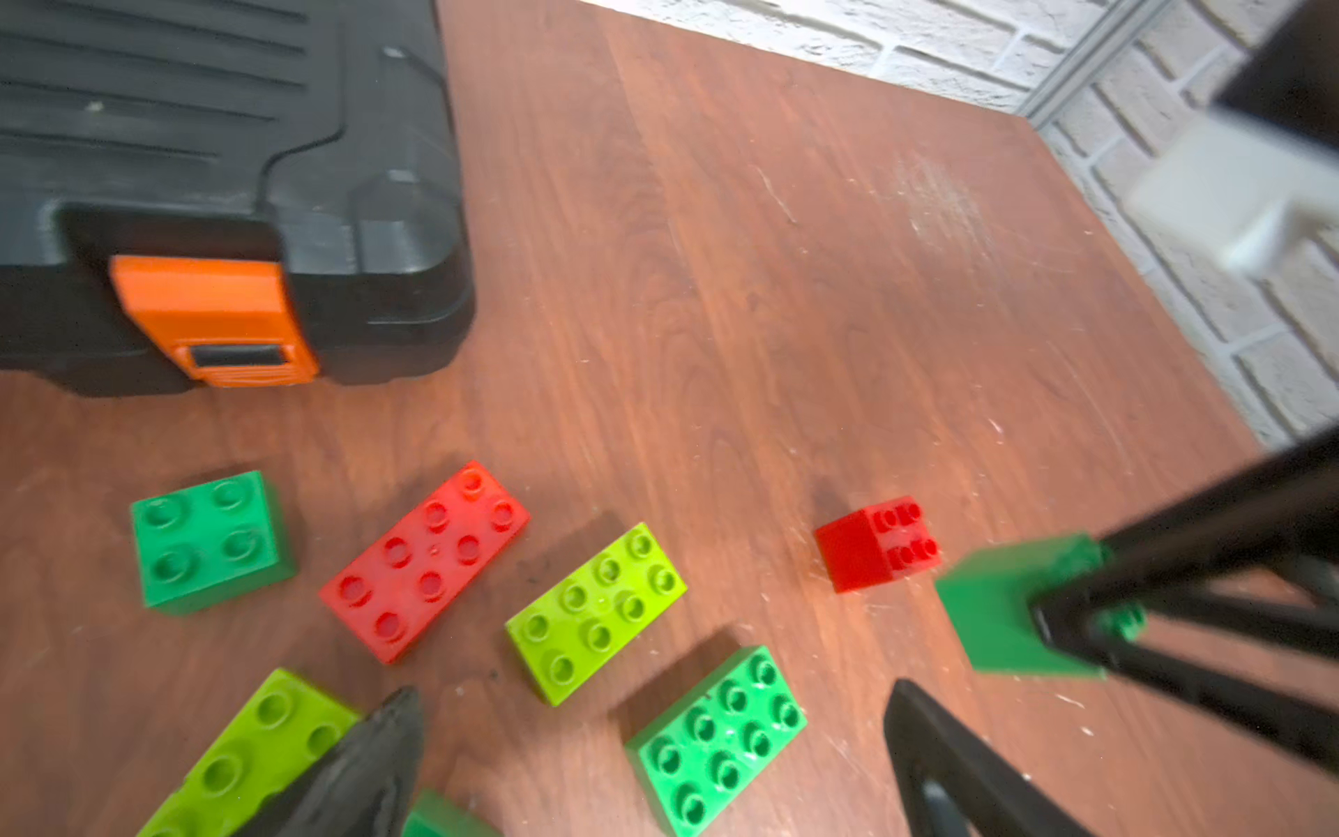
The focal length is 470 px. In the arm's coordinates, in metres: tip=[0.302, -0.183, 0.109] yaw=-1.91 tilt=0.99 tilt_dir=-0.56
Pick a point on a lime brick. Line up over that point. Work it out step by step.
Lime brick: pixel (602, 605)
Going straight down, the gripper lands at: (574, 697)
Offset right in the picture ≈ 0.005 m
Offset up in the picture ≈ 0.028 m
Picture right, in the arm's axes = (cos(yaw), sin(yaw)) = (cos(-1.91), sin(-1.91)) = (-0.333, -0.943)
Picture up, in the arm's axes = (-sin(yaw), cos(yaw)) = (0.943, -0.333)
Move = offset right × picture right + offset up × picture up = 0.005 × (-0.333, -0.943) + 0.028 × (0.943, -0.333) = (0.025, -0.014) m
Goal = tip + move = (0.302, -0.183) + (0.025, -0.014) = (0.327, -0.197) m
Distance to move = √(0.025² + (-0.014)²) = 0.029 m
Already lined up (within 0.02 m)? 0.029 ≥ 0.02, so no
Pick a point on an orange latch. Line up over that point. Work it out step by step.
Orange latch: pixel (211, 309)
Going straight down, the gripper lands at: (574, 697)
Offset right in the picture ≈ -0.124 m
Offset up in the picture ≈ 0.093 m
Picture right, in the arm's axes = (cos(yaw), sin(yaw)) = (cos(-1.91), sin(-1.91)) = (-0.333, -0.943)
Picture up, in the arm's axes = (-sin(yaw), cos(yaw)) = (0.943, -0.333)
Move = offset right × picture right + offset up × picture up = -0.124 × (-0.333, -0.943) + 0.093 × (0.943, -0.333) = (0.129, 0.086) m
Goal = tip + move = (0.302, -0.183) + (0.129, 0.086) = (0.431, -0.097) m
Distance to move = √(0.129² + 0.086²) = 0.155 m
Already lined up (within 0.02 m)? 0.155 ≥ 0.02, so no
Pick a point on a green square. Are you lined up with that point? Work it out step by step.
Green square: pixel (211, 542)
Going straight down, the gripper lands at: (574, 697)
Offset right in the picture ≈ -0.121 m
Offset up in the picture ≈ 0.040 m
Picture right, in the arm's axes = (cos(yaw), sin(yaw)) = (cos(-1.91), sin(-1.91)) = (-0.333, -0.943)
Picture up, in the arm's axes = (-sin(yaw), cos(yaw)) = (0.943, -0.333)
Move = offset right × picture right + offset up × picture up = -0.121 × (-0.333, -0.943) + 0.040 × (0.943, -0.333) = (0.078, 0.101) m
Goal = tip + move = (0.302, -0.183) + (0.078, 0.101) = (0.380, -0.082) m
Distance to move = √(0.078² + 0.101²) = 0.128 m
Lined up (within 0.02 m)? 0.128 ≥ 0.02, so no
